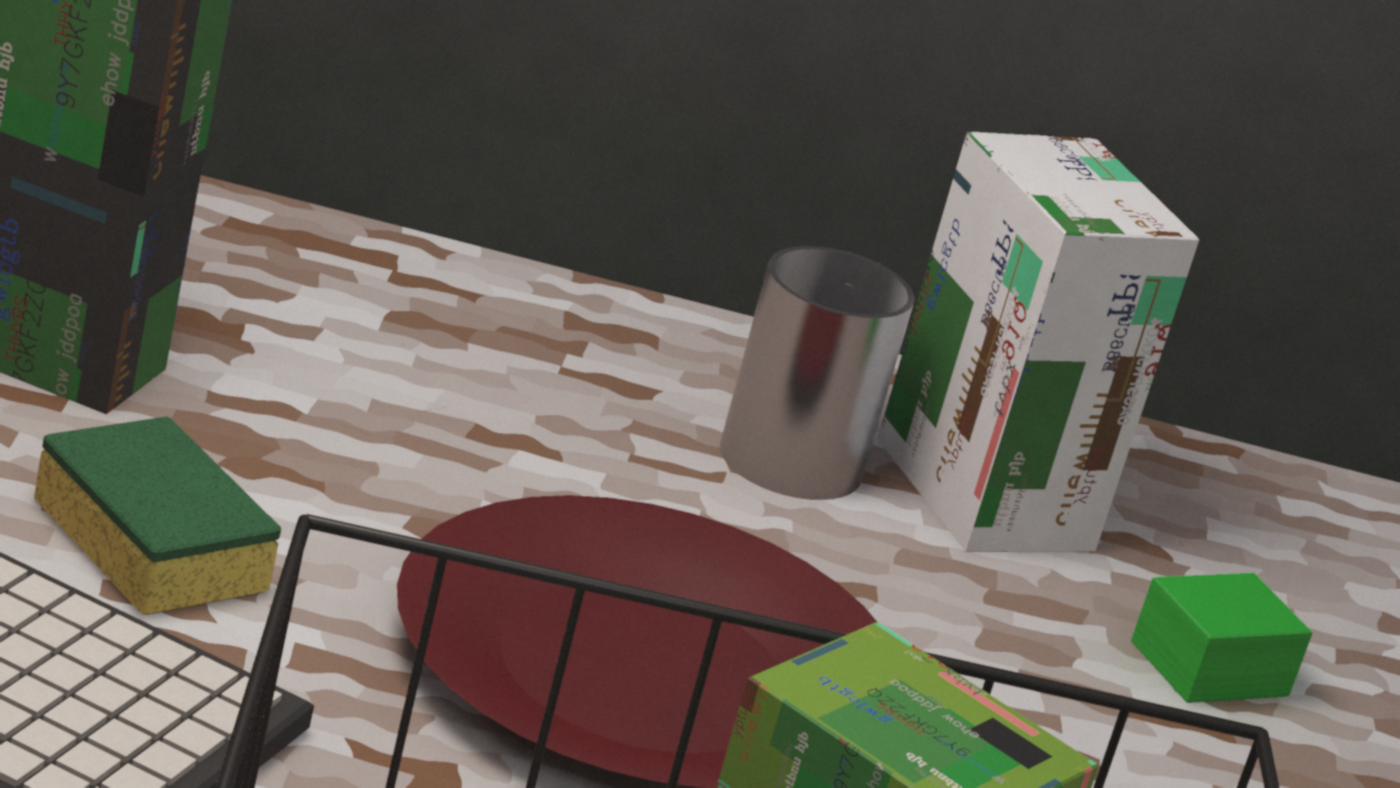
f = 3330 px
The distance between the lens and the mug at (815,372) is 4.8 ft.
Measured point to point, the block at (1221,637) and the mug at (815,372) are 0.7 ft apart.
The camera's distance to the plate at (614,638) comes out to 4.4 ft.
